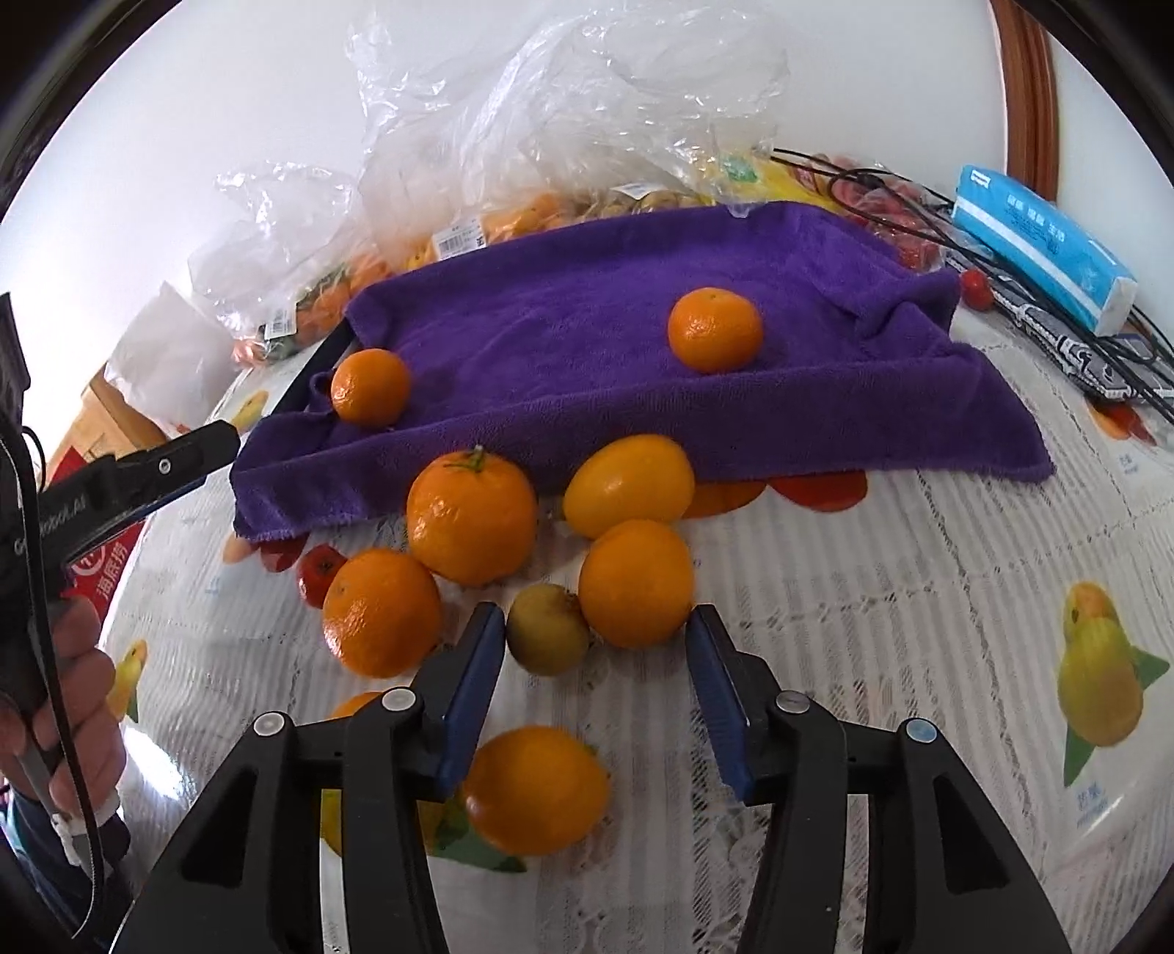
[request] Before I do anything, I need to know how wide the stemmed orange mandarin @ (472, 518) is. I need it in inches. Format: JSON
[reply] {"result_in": 1.6}
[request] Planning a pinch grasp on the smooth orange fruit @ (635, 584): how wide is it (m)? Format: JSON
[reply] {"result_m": 0.029}
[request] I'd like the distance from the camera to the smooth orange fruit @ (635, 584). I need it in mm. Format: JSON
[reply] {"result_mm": 103}
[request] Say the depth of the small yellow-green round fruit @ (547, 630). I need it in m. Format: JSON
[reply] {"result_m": 0.109}
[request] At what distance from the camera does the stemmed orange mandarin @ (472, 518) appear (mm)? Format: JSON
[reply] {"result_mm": 127}
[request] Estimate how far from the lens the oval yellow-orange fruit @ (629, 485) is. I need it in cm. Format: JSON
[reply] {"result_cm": 12.7}
